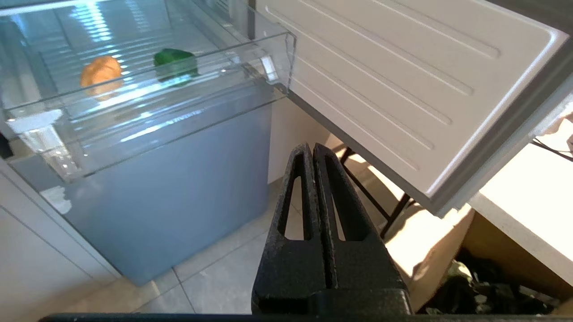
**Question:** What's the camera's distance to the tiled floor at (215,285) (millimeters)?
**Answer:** Approx. 1190 millimeters.

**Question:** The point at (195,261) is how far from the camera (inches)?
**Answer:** Approx. 49.6 inches.

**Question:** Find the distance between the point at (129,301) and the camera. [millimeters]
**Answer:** Approx. 1146 millimeters.

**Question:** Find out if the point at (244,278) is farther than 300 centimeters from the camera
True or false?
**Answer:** False.

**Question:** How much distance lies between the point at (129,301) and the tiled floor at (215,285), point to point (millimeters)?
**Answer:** Approx. 339 millimeters.

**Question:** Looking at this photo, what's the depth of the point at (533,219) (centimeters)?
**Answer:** Approx. 48.4 centimeters.

